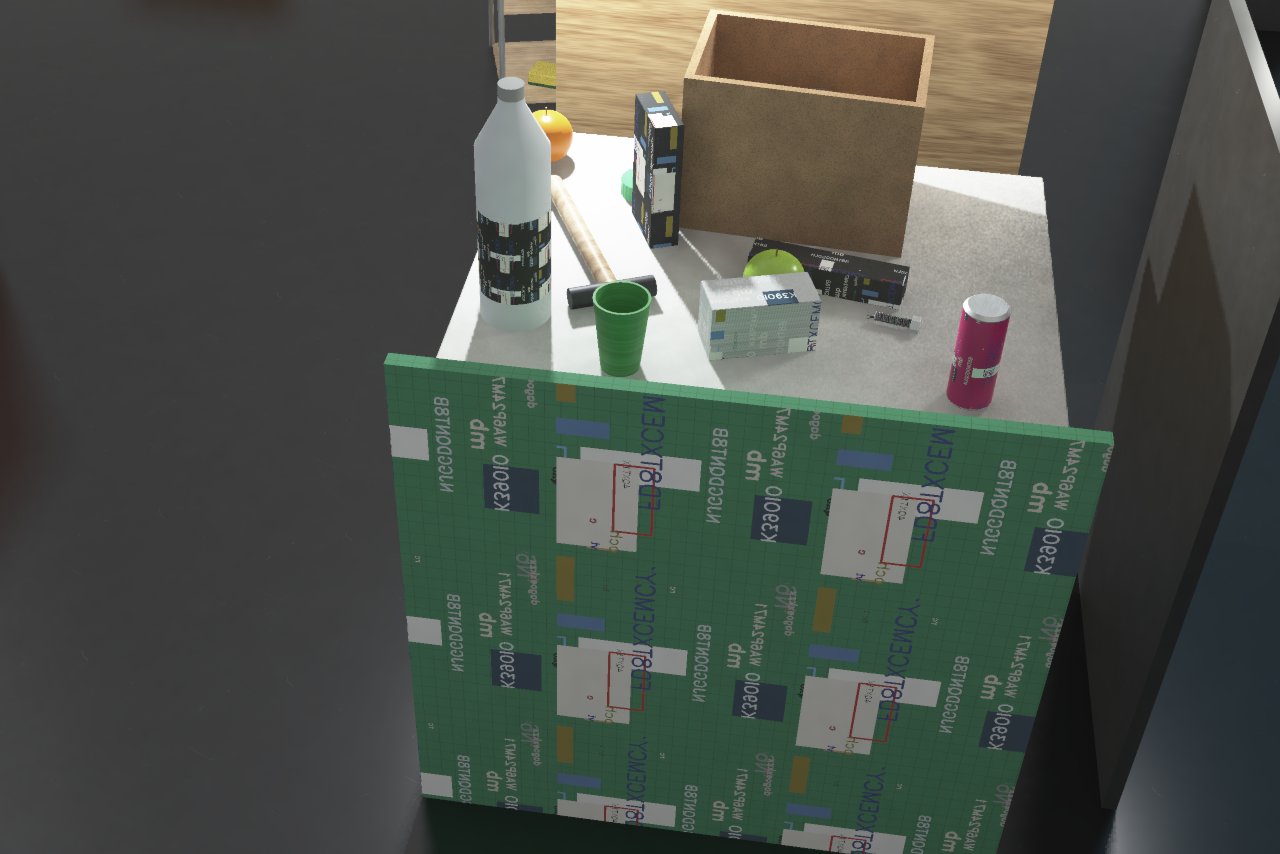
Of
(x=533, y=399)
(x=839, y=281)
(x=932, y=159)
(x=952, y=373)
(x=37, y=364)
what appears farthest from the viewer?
(x=37, y=364)

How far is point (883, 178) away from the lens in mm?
2040

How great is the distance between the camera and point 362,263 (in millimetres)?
3158

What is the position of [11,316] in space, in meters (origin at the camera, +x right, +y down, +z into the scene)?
(-1.167, -0.205, 2.990)

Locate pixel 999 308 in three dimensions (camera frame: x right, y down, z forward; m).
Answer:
(0.401, -0.132, 1.795)

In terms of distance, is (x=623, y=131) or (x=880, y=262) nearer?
(x=880, y=262)

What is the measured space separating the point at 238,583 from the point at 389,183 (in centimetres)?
118.3

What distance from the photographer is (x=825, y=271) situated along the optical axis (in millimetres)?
2015

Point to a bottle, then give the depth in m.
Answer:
(513, 214), 1.851 m

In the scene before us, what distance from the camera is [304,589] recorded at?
2477 millimetres

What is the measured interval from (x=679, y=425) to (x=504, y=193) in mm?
352

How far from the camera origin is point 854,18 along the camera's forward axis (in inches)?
98.28

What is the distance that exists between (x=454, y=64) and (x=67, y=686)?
1970mm

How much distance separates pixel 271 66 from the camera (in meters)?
3.769

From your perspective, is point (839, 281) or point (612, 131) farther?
point (612, 131)

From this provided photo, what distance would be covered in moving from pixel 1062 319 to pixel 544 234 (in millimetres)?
1509

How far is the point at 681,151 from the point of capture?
2.023m

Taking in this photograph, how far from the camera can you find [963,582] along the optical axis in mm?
1796

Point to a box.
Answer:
(657, 169)
